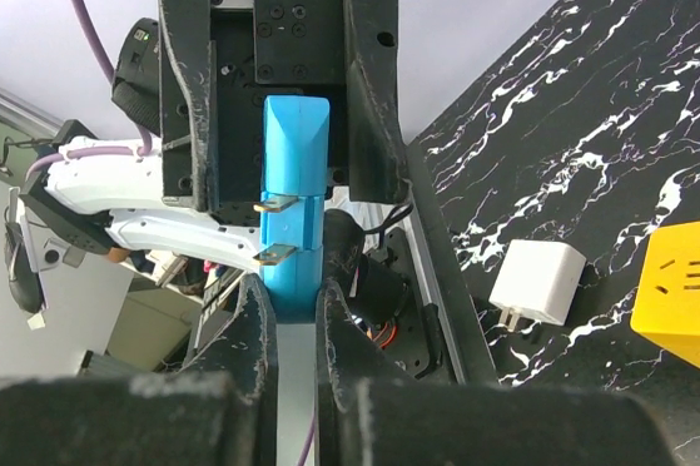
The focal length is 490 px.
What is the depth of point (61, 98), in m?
0.734
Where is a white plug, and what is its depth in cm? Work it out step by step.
Pixel: (540, 271)
Endpoints: (499, 273), (571, 298)
Apparent size = √((571 − 499)² + (298 − 273)²) = 76 px
Actual size ≈ 5.6 cm
Distance = focal length × actual size ÷ apparent size = 490 × 5.6 ÷ 76 = 36.1 cm
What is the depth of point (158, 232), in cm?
49.6
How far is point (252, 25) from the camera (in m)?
0.201
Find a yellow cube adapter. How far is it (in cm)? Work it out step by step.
Pixel: (665, 317)
Endpoints: (665, 227), (665, 348)
Apparent size = 348 − 227 = 121 px
Actual size ≈ 6.1 cm
Distance = focal length × actual size ÷ apparent size = 490 × 6.1 ÷ 121 = 24.7 cm
